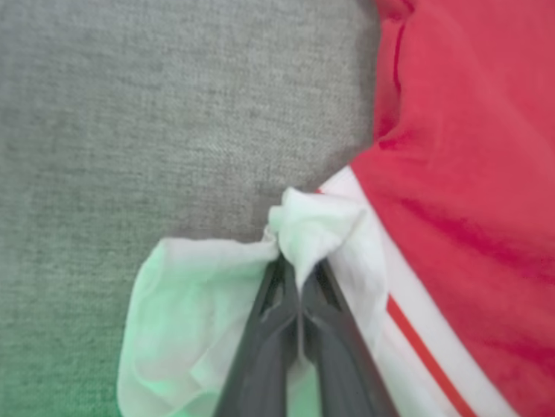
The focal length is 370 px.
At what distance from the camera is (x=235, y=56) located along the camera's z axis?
0.304 ft

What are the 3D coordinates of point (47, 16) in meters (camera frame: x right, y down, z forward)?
(-0.053, -0.045, 0.085)

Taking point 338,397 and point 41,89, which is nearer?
point 338,397

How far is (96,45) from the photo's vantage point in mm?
86

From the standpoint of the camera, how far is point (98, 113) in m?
0.09

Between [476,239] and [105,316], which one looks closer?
[105,316]

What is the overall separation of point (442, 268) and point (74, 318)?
95mm

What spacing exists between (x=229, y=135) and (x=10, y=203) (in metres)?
0.05

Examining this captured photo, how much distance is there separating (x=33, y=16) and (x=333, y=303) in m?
0.10

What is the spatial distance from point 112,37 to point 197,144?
0.03m

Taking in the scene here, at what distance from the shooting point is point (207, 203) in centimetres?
8.8

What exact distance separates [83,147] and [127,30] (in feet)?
0.10

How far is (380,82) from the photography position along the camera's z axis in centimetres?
10.1

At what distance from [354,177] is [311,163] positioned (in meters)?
0.01

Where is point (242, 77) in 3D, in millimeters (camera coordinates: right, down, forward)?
(-9, -33, 92)

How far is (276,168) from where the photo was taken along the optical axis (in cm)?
9.1

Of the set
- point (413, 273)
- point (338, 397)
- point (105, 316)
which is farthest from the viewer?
point (413, 273)

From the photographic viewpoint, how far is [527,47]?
0.12m

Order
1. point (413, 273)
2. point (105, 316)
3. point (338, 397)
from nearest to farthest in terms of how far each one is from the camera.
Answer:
point (338, 397) → point (105, 316) → point (413, 273)

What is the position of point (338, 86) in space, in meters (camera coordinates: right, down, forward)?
(0.017, -0.033, 0.097)

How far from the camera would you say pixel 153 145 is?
86 mm

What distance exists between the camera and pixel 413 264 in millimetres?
102
